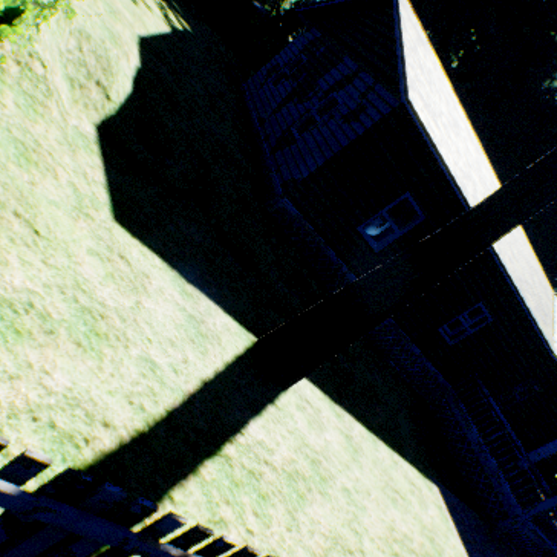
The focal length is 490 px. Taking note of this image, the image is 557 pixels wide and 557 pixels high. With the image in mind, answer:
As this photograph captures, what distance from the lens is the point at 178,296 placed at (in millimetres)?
6762

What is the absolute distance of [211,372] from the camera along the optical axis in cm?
625

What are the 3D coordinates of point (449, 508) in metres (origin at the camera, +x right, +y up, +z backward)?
(4.16, -5.61, -11.58)

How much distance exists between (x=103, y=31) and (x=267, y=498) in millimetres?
7877

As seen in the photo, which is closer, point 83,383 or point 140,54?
point 83,383

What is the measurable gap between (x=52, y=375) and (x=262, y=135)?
41.0ft

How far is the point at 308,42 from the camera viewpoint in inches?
719

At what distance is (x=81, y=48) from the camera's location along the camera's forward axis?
7.99 metres

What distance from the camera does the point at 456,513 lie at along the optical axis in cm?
1190

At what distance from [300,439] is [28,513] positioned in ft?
17.9

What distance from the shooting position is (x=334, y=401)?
9425 mm

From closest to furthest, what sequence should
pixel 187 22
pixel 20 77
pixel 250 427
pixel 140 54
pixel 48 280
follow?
1. pixel 48 280
2. pixel 250 427
3. pixel 20 77
4. pixel 140 54
5. pixel 187 22

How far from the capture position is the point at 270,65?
19576 mm

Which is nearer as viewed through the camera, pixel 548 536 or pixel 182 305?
pixel 182 305

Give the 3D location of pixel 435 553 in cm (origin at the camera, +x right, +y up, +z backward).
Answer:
(297, -520, -897)

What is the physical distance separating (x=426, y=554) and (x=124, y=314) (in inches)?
276

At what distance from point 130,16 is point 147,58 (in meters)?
1.52

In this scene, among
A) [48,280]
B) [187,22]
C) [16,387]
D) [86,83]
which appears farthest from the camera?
[187,22]

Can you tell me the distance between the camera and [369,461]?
9034 millimetres

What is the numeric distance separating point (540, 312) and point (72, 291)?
15.2m

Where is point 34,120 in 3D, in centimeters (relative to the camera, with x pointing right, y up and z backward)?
(-311, 201, -643)

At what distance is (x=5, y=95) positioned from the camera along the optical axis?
6194 mm

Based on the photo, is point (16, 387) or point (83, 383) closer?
point (16, 387)
